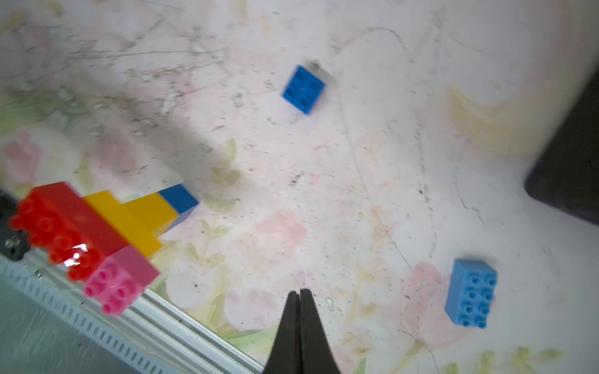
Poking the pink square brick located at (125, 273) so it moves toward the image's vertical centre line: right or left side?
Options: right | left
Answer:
left
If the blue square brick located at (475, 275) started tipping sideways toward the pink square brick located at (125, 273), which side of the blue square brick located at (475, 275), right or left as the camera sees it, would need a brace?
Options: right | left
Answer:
left
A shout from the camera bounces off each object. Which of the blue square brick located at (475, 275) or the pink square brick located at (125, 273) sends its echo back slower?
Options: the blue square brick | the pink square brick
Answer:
the blue square brick
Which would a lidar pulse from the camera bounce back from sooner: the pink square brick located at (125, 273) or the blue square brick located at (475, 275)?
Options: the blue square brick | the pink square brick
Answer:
the pink square brick
